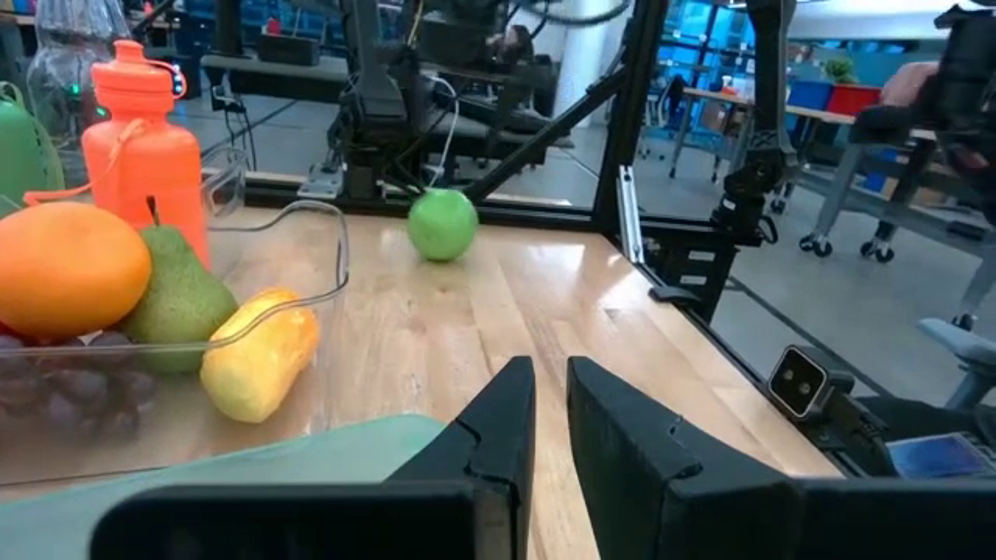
After a 180-degree roll of the camera about its lens axis, is the apple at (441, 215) pictured to the left or right of the orange at (73, 251)? Left
If a ripple spread out evenly in all directions from the camera, which object would it pass second, the apple or the orange at (73, 251)? The apple
Which fits the blank to make this false, farther from or closer to: 'the apple is ___ the camera than the orange at (73, 251)'? Closer to
If the orange at (73, 251) gets towed away from the middle of the image, which side goes first, right or left? Left
